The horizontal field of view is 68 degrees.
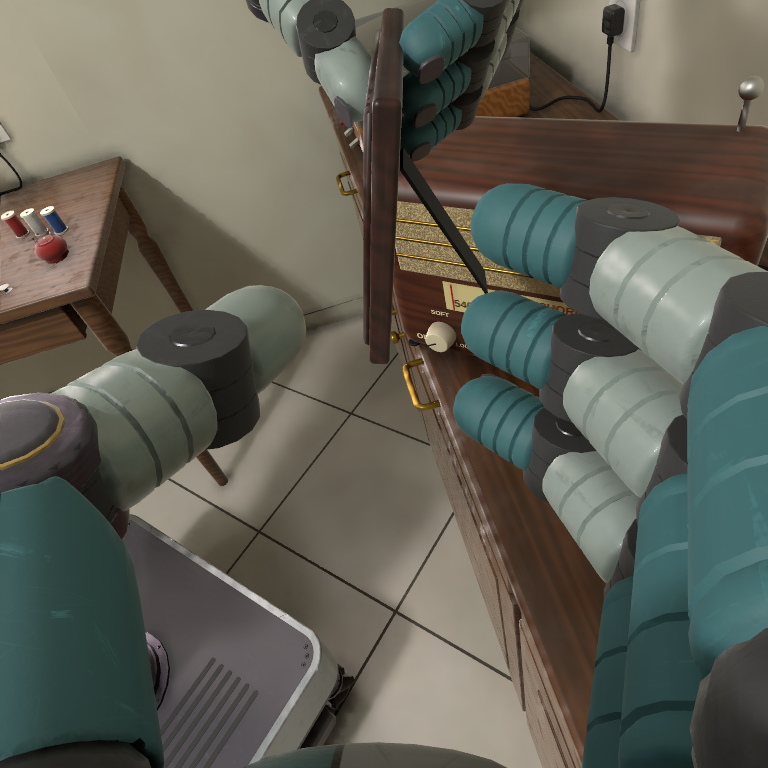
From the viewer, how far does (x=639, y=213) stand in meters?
0.147

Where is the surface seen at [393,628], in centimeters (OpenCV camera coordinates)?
(2.2, 55.9, 129.7)

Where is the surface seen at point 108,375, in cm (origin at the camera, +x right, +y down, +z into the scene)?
(-7.1, -0.2, 14.6)

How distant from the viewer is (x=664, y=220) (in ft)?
0.475

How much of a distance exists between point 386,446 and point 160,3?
1226 millimetres

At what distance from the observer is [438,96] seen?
0.990ft

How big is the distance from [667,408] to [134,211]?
1.672m

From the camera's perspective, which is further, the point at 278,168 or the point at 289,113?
the point at 278,168

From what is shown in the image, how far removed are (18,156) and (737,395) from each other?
1.799 meters

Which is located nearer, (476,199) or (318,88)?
(476,199)

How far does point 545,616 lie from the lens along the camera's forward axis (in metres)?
0.489

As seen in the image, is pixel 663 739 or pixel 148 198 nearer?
pixel 663 739

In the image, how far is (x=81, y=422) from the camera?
0.129 m

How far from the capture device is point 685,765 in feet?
0.264

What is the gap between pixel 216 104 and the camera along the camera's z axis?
58.21 inches

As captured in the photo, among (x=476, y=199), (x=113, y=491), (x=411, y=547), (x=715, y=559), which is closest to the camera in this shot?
(x=715, y=559)

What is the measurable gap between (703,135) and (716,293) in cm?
48.0

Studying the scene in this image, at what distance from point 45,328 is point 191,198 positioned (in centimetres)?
64.8

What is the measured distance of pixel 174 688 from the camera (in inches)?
40.57

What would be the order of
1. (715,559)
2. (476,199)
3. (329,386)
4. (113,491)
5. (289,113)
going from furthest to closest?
(329,386) → (289,113) → (476,199) → (113,491) → (715,559)

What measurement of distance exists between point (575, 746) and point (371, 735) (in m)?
0.877

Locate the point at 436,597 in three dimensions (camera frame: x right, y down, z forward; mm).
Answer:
(123, 498, 1324)

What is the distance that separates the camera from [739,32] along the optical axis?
718mm
